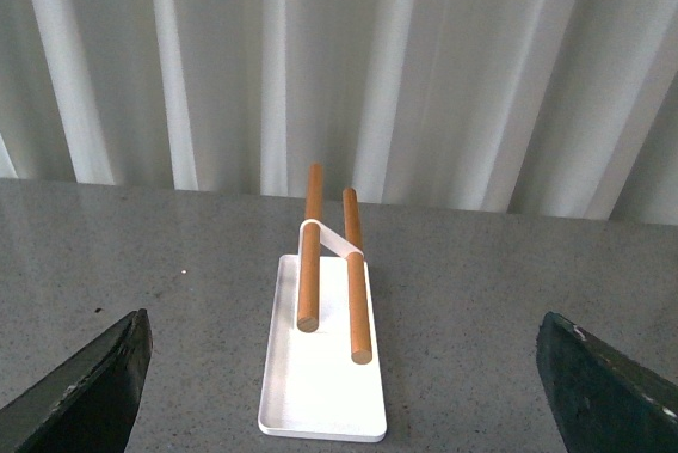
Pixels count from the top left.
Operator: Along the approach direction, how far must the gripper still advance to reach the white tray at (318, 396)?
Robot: 21.2 centimetres.
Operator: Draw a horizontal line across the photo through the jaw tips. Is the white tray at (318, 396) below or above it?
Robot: Below.
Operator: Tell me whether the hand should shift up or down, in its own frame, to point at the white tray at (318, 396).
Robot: Down.
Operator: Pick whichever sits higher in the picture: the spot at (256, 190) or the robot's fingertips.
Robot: The spot at (256, 190).
